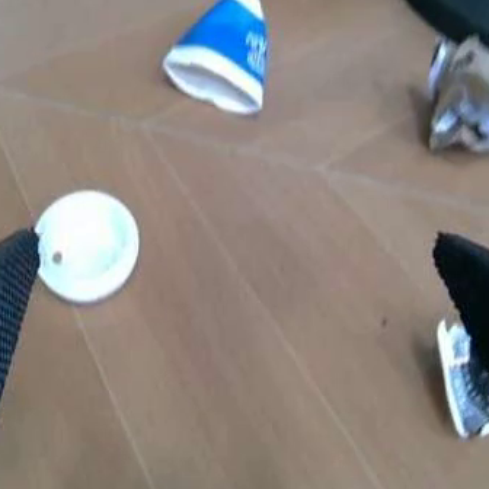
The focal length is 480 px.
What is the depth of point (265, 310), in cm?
42.5
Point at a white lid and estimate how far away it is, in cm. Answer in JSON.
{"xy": [88, 249], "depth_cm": 43.8}
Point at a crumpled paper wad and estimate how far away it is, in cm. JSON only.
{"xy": [475, 101], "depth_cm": 49.0}
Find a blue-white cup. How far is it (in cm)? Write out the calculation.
Location: (224, 50)
Edges: (195, 98), (267, 26)
Span in the image = √((267 − 195)² + (98 − 26)²) = 102 px
Real span ≈ 12.0 cm
Distance = focal length × real span ÷ span in the image = 480 × 12.0 ÷ 102 = 56.5 cm
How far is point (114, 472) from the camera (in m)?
0.349
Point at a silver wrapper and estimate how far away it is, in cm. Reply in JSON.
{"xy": [469, 379], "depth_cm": 37.3}
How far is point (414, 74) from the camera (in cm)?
62.0
